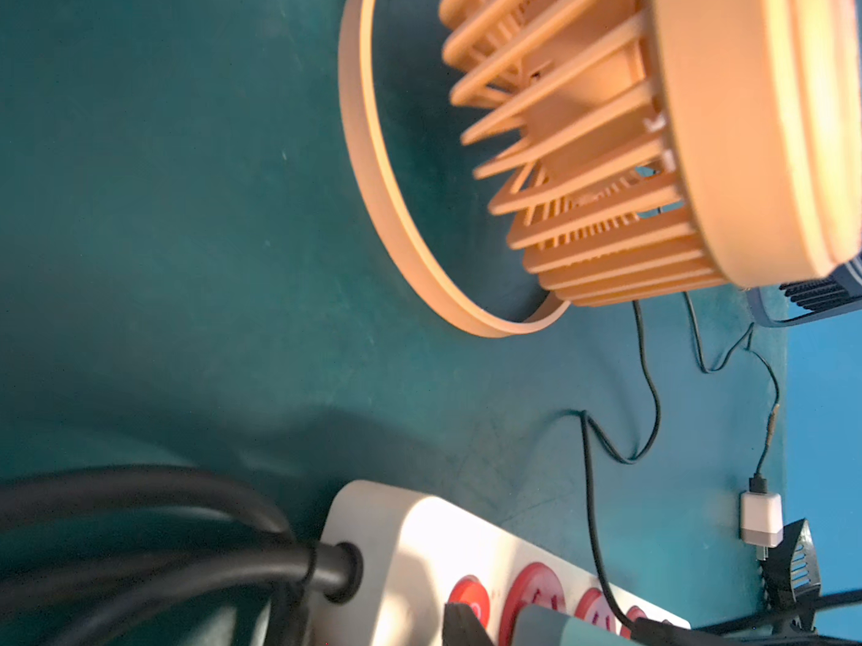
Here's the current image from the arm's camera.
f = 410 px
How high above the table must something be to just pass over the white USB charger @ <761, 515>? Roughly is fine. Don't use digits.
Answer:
two centimetres
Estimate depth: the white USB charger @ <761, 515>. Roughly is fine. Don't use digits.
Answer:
thirty-eight centimetres
